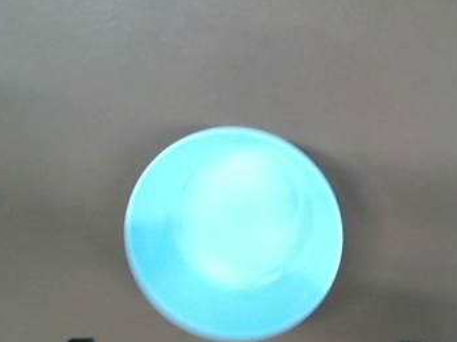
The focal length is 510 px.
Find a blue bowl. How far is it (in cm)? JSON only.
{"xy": [234, 237], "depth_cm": 31.9}
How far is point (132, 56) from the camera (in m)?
0.308
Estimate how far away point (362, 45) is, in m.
0.298
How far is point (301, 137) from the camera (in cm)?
30.8
